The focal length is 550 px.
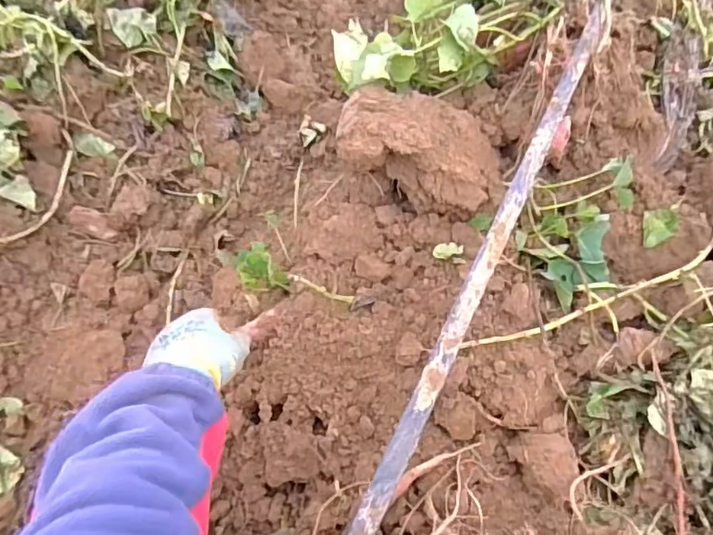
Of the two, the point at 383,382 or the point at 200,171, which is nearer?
the point at 383,382

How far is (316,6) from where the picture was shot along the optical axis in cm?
142.8

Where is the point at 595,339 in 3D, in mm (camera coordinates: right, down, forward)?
(294, 88, 643)

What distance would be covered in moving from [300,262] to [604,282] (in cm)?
39.6

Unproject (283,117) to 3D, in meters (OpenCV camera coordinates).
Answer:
(-0.145, -0.311, 1.199)

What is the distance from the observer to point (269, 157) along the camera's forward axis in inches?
45.26

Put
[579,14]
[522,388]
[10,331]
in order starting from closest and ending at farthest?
[522,388]
[579,14]
[10,331]

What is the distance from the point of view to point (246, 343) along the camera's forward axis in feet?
1.836

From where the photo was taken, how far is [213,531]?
629 mm

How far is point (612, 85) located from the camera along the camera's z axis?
0.767 m

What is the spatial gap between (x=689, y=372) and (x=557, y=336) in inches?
6.16

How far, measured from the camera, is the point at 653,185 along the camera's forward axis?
2.474ft

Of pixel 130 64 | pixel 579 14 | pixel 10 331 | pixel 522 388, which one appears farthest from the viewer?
pixel 130 64

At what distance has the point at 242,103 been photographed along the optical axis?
118.5 cm

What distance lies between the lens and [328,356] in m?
0.657

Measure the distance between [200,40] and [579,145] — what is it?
0.783 metres

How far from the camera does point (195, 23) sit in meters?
1.151

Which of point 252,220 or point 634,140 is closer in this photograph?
point 634,140

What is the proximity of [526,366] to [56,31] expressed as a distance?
2.917 feet

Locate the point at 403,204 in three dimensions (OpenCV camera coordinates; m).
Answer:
(0.065, -0.083, 0.740)

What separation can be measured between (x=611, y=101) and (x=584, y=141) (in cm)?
7.7

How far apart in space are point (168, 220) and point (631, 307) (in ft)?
2.659

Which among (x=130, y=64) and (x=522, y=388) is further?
(x=130, y=64)
